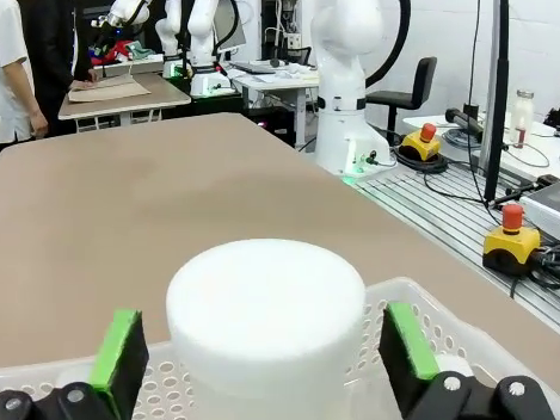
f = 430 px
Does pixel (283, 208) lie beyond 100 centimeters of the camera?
no
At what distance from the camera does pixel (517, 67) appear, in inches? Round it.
Its depth is about 97 inches.
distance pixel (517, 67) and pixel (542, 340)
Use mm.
Around 2760 millimeters.
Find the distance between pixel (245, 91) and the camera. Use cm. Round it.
Approximately 205 centimeters.
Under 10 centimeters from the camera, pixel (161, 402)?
no
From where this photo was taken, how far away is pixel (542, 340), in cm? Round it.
Approximately 31 centimeters.
